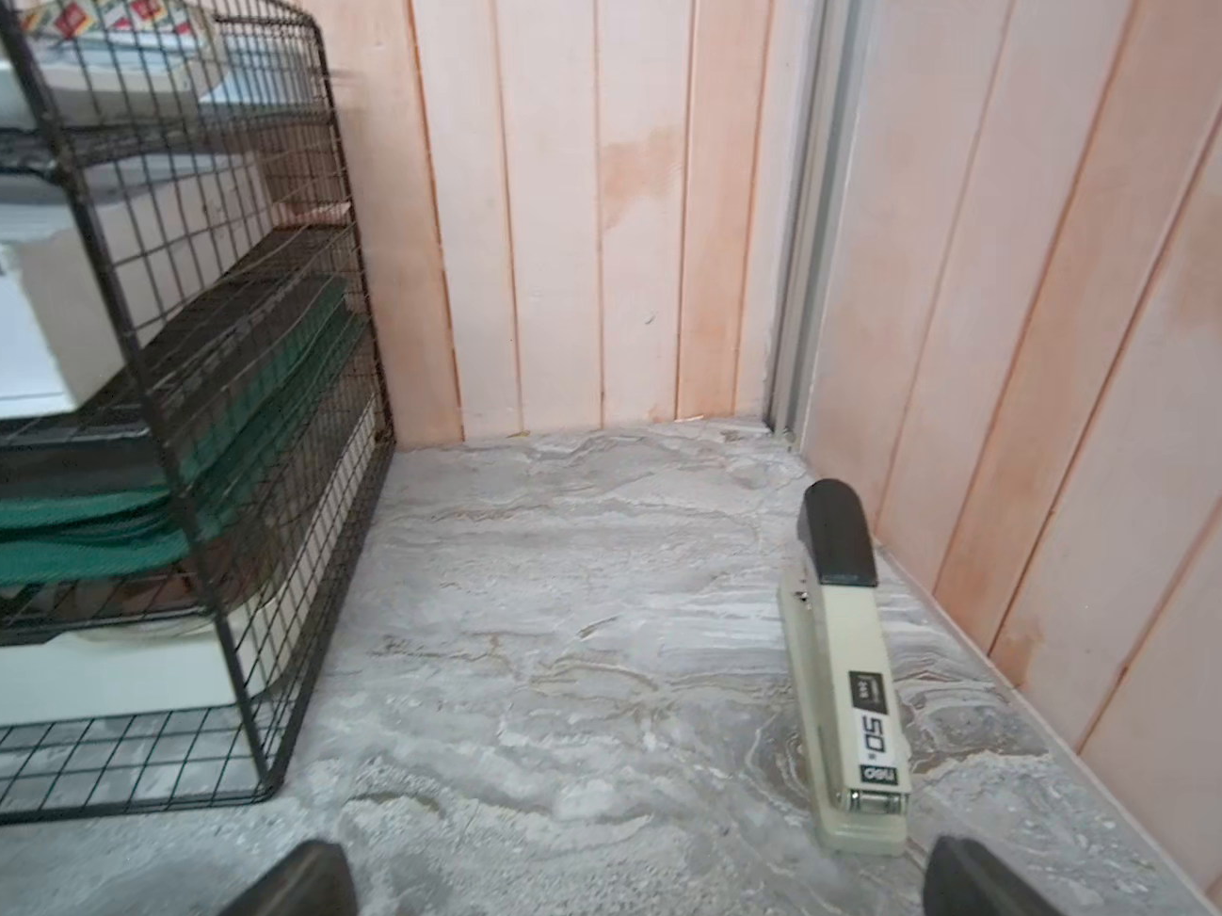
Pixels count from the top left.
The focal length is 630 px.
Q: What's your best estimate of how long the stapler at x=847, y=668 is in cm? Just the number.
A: 15.3
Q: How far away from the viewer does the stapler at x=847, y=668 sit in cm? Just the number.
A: 25.1
